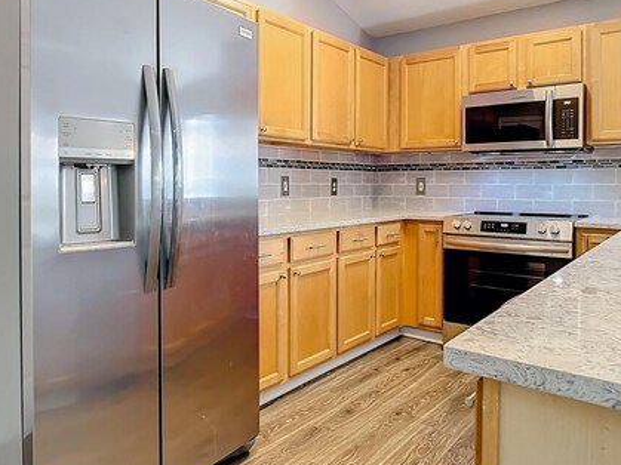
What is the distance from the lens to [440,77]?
12.5 ft

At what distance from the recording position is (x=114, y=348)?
162 cm

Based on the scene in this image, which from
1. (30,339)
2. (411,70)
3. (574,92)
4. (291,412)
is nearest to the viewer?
(30,339)

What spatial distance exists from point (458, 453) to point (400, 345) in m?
1.49

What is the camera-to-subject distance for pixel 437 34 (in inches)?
163

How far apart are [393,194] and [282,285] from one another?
2.07m

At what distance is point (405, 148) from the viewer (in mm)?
4022

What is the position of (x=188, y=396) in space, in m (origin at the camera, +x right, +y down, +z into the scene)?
(-0.45, 0.59, 1.89)

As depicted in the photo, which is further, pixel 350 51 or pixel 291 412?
pixel 350 51

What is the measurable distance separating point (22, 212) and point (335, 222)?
193 cm

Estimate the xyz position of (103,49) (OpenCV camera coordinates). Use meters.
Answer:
(-0.65, -0.57, 1.53)

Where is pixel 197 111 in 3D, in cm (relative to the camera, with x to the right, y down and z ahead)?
(-42, -45, 186)

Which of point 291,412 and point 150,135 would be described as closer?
point 150,135

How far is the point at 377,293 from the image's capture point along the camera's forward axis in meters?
3.54

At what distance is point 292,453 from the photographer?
2.24 m

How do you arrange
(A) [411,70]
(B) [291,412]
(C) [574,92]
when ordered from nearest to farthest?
1. (B) [291,412]
2. (C) [574,92]
3. (A) [411,70]

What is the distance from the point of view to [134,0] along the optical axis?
161 centimetres

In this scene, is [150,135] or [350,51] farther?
[350,51]

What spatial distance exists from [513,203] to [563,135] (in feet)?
2.27

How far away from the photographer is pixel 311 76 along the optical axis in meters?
3.18

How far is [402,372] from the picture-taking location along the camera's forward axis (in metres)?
3.23

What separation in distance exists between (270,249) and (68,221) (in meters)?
1.16

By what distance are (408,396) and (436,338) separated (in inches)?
41.0
